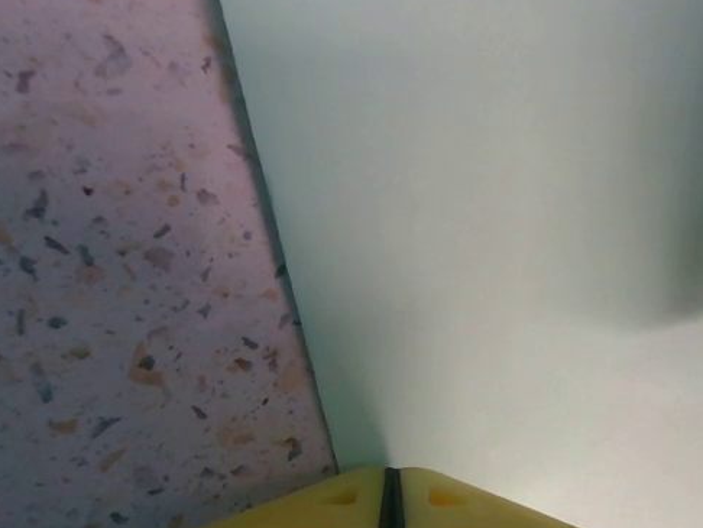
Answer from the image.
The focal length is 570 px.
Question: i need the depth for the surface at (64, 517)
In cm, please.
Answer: 7.4 centimeters

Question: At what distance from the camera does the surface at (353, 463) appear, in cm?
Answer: 9.0 centimeters

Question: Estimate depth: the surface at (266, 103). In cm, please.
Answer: 7.9 centimeters

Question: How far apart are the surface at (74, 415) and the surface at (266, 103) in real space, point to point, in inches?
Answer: 1.9 inches

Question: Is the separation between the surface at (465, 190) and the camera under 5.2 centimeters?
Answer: no

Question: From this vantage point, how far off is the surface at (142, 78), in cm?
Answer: 7.3 centimeters

